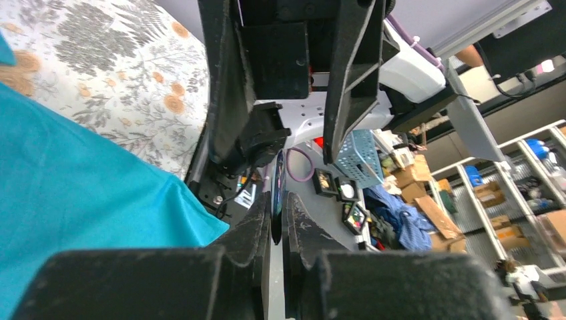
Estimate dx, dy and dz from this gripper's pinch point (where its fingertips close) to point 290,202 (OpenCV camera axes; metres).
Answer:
(0.005, -0.002, -0.028)

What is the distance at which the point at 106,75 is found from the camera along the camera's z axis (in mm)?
430

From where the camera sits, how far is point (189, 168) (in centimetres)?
48.0

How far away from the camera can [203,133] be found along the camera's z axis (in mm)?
532

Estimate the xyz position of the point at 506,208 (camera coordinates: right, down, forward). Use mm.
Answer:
(2731, 556, 3483)

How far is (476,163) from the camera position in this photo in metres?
3.981

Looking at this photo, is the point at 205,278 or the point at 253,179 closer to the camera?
the point at 205,278

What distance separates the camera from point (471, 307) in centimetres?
2.9

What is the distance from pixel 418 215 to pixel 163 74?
1.223m

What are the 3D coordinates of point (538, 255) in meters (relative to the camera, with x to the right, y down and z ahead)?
(2.706, 0.988, 3.027)

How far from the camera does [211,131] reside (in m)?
0.141

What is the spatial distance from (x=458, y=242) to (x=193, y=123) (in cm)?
129.5

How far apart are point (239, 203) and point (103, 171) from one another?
22.6cm

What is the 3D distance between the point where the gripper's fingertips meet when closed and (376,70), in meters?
0.098

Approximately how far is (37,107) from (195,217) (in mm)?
233

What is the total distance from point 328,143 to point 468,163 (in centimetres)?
469.6

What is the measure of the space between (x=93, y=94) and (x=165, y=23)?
0.275m

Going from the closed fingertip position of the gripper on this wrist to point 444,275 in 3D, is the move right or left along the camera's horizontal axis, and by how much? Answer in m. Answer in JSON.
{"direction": "right", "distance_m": 0.020}

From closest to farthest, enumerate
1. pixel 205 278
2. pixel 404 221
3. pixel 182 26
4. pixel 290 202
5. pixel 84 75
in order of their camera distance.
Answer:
pixel 205 278 → pixel 290 202 → pixel 84 75 → pixel 182 26 → pixel 404 221

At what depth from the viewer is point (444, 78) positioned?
43.5cm

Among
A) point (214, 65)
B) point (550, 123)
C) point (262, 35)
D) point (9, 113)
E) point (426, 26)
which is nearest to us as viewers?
point (214, 65)

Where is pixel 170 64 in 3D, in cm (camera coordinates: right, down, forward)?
(-21.9, -19.0, 55.0)

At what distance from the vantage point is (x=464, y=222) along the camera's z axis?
12.637 feet

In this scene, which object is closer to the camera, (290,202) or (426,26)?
(290,202)

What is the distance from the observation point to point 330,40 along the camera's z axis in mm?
190

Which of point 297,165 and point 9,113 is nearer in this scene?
point 9,113

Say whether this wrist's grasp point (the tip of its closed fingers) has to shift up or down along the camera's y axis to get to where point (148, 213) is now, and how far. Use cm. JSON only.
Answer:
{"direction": "down", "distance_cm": 4.8}
